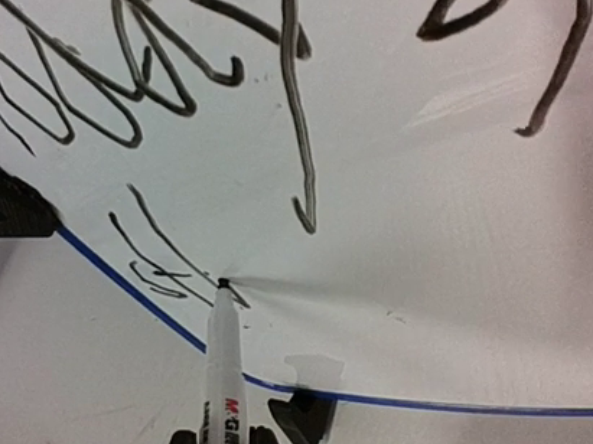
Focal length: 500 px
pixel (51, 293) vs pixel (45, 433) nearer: pixel (45, 433)
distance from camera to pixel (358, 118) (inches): 3.0
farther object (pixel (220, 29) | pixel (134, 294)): pixel (134, 294)
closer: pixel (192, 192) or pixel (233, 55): pixel (233, 55)
